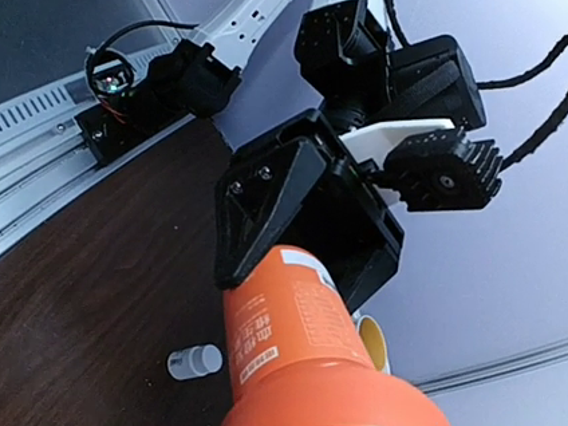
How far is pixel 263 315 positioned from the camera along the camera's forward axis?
6.22 inches

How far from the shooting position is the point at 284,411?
0.220 ft

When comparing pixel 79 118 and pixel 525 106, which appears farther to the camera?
pixel 525 106

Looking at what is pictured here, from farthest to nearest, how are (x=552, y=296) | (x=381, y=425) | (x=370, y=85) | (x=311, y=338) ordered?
(x=552, y=296) → (x=370, y=85) → (x=311, y=338) → (x=381, y=425)

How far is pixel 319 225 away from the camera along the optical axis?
25.2cm

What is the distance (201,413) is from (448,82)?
1.398 ft

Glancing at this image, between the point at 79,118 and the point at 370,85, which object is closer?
the point at 370,85

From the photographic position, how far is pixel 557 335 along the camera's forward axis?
2.526 ft

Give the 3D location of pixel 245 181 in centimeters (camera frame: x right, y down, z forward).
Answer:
(-1.9, -1.6, 23.0)

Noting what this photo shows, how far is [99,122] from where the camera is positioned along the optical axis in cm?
50.2

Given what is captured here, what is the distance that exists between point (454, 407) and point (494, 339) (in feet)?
0.54

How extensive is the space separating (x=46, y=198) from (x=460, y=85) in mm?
391

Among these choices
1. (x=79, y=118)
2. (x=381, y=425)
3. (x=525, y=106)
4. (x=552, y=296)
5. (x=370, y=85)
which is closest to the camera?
(x=381, y=425)

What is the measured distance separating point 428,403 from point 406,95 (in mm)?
236

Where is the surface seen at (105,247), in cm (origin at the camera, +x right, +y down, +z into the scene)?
(-19.3, 3.6, 46.5)

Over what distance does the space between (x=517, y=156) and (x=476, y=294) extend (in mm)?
652

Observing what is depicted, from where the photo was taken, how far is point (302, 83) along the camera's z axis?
0.70 metres

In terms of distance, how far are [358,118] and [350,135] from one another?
0.04 meters

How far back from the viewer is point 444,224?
0.74m

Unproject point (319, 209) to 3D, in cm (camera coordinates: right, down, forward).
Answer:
(1.9, -0.2, 24.5)

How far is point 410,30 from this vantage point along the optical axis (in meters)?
0.61

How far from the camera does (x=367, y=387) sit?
0.234 feet

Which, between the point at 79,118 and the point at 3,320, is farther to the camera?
the point at 79,118
